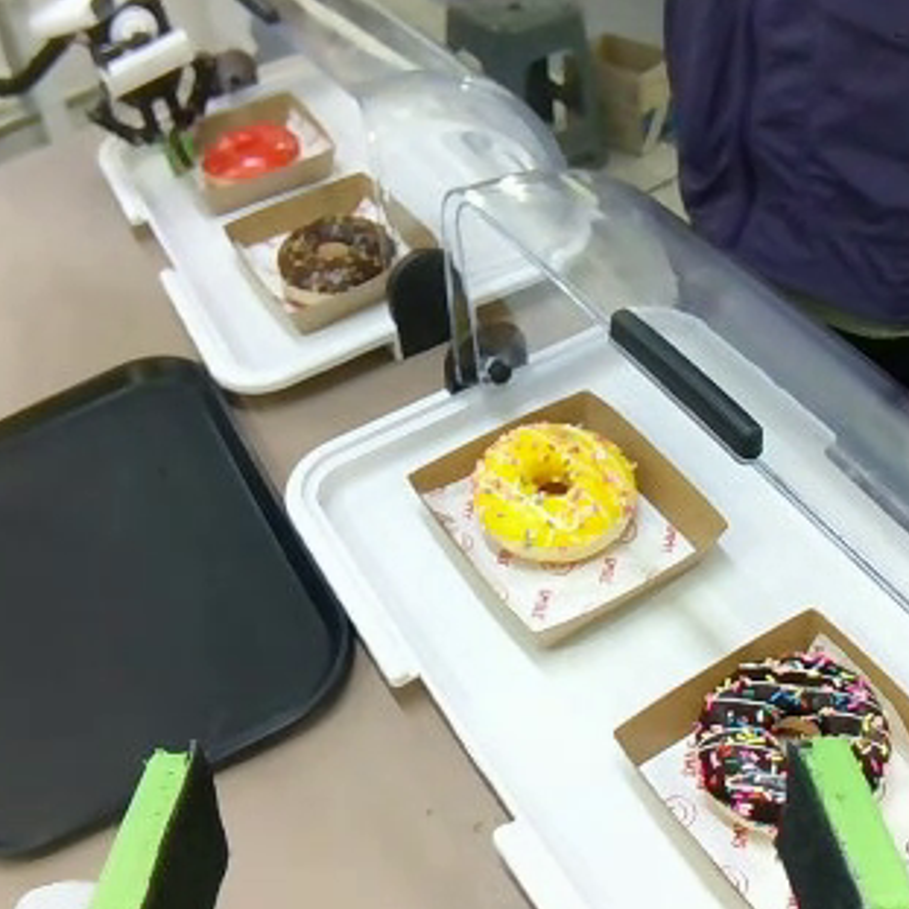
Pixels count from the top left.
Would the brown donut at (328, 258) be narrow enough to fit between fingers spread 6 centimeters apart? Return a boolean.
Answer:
False
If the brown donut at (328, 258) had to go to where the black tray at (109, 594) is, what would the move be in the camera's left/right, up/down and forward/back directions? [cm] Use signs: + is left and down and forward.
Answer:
[9.9, 22.9, -17.6]
